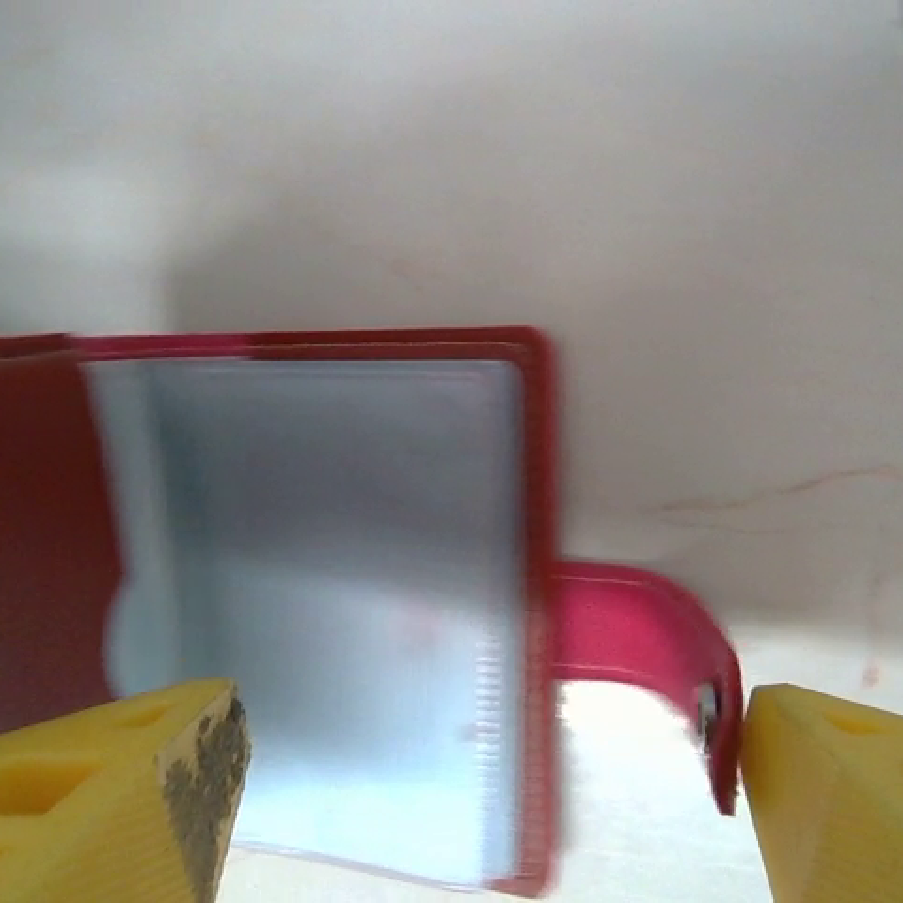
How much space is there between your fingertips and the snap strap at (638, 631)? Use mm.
45

